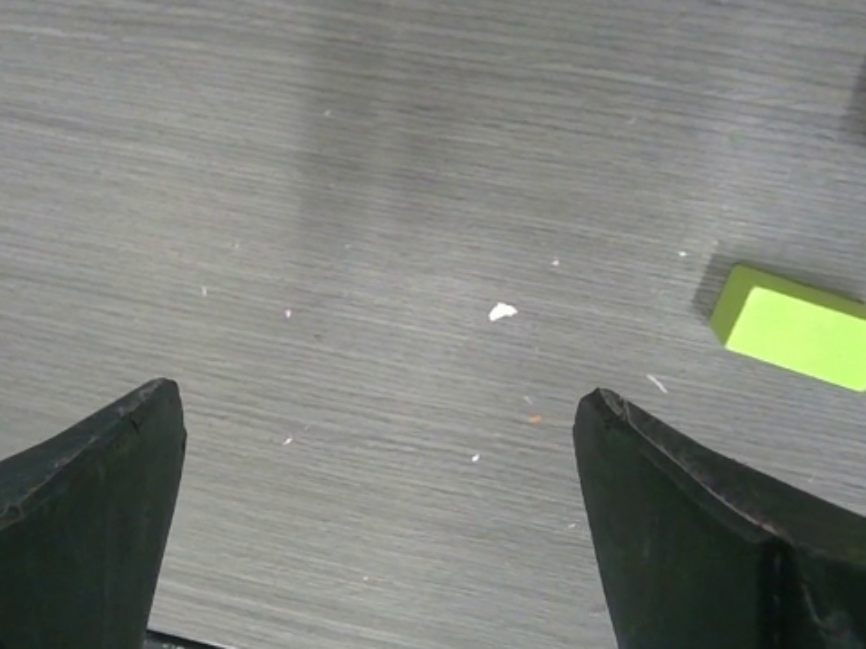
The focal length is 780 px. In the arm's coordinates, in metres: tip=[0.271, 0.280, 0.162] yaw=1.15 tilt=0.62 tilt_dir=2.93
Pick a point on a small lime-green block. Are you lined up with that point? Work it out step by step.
Small lime-green block: pixel (786, 324)
Spot straight below the gripper: (441, 257)
Error right in the image ≈ 0.117 m
Error up in the image ≈ -0.014 m
Image right, in the arm's axes = (cos(yaw), sin(yaw)) = (cos(1.15), sin(1.15)) = (0.408, 0.913)
Image up, in the arm's axes = (-sin(yaw), cos(yaw)) = (-0.913, 0.408)
Move = error right × image right + error up × image up = 0.117 × (0.408, 0.913) + (-0.014) × (-0.913, 0.408) = (0.061, 0.101) m
New position = tip + move = (0.271, 0.280) + (0.061, 0.101) = (0.332, 0.381) m
Distance to move = √(0.061² + 0.101²) = 0.118 m
Lined up (within 0.02 m)? 0.118 ≥ 0.02, so no
